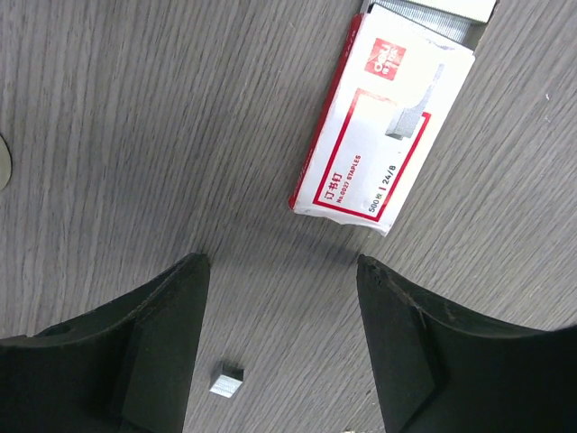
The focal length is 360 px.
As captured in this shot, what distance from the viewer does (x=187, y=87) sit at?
0.399ft

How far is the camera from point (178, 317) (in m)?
0.108

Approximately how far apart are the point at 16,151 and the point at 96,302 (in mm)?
72

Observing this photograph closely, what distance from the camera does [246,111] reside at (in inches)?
4.94

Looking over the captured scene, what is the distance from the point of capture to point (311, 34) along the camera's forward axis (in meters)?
0.115

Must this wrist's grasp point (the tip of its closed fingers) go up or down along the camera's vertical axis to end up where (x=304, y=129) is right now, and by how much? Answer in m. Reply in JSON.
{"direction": "up", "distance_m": 0.051}

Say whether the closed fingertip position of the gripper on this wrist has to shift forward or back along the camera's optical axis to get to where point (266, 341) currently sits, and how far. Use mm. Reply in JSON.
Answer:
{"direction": "forward", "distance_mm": 25}

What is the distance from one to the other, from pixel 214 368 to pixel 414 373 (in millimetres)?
126

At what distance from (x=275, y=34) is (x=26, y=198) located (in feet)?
0.374

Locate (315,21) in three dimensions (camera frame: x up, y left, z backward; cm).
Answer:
(6.4, -0.9, -11.3)

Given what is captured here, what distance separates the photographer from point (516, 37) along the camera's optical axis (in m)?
0.117

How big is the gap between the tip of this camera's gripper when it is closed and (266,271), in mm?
11

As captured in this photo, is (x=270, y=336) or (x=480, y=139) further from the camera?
(x=270, y=336)

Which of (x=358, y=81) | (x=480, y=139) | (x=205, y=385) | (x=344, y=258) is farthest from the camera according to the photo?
(x=205, y=385)

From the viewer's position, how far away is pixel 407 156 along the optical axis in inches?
4.81

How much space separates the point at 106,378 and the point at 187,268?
60 millimetres

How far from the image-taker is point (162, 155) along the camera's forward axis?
5.19 inches

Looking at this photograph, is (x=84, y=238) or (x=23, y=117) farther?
(x=84, y=238)

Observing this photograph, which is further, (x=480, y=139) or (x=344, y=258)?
(x=344, y=258)

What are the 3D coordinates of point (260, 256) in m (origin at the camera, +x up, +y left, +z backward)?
(-0.016, 0.013, -0.152)

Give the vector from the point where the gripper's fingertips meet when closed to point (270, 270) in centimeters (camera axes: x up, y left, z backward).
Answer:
(-0.4, 0.5, -0.6)

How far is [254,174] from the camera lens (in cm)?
13.6

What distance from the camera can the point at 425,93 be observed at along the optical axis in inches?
4.43

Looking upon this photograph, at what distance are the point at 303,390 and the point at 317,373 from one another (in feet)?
0.050

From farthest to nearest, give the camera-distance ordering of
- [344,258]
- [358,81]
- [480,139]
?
[344,258] > [480,139] > [358,81]

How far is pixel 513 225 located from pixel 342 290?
78 millimetres

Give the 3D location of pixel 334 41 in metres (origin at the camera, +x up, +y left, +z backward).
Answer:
(0.058, -0.015, -0.116)
